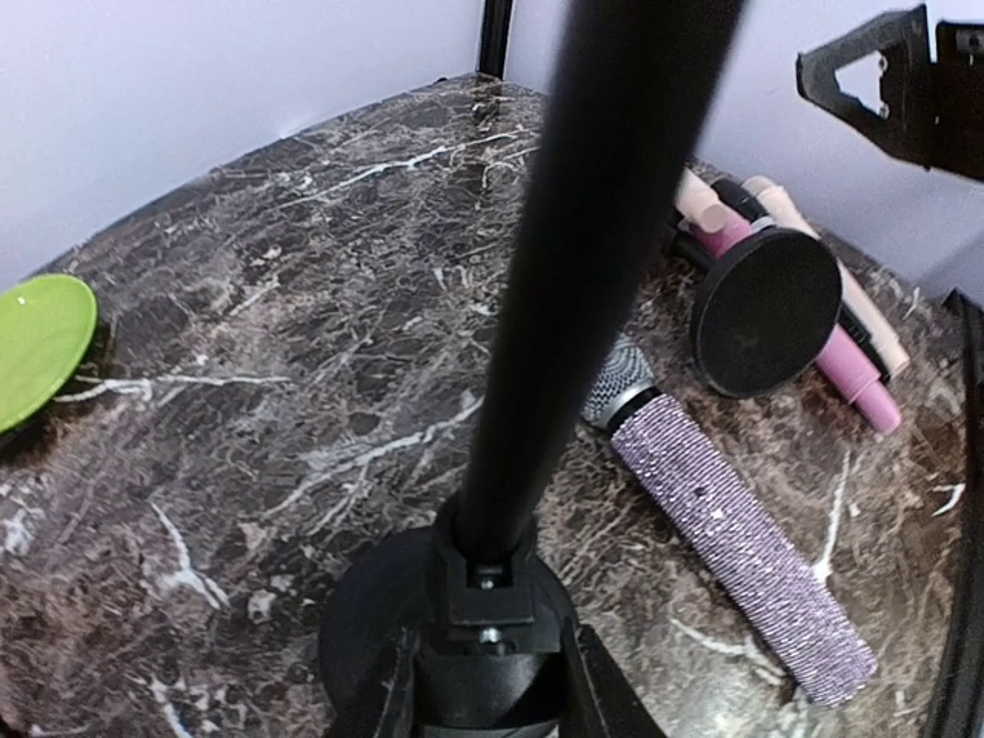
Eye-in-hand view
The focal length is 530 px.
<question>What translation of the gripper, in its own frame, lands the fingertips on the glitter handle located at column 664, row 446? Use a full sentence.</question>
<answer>The gripper should go 86 millimeters to the right, 44 millimeters down and 144 millimeters forward.</answer>
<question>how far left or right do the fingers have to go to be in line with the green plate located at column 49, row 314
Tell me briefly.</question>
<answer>Just about 322 millimeters to the left.</answer>
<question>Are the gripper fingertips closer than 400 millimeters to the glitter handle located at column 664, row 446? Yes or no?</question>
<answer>yes</answer>
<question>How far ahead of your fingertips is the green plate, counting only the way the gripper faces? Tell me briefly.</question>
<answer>Approximately 227 millimeters.</answer>
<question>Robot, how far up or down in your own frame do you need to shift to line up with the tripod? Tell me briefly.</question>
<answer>Nudge it 13 millimeters up.</answer>
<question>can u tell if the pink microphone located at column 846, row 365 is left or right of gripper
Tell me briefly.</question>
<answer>Looks like right.</answer>
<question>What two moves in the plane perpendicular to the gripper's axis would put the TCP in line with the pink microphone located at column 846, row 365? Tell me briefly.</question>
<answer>It's 257 millimeters to the right and 36 millimeters down.</answer>
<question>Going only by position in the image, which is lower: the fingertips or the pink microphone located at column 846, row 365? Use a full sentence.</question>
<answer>The fingertips are lower in the image.</answer>
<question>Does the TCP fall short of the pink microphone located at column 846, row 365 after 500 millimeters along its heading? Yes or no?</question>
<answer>no</answer>
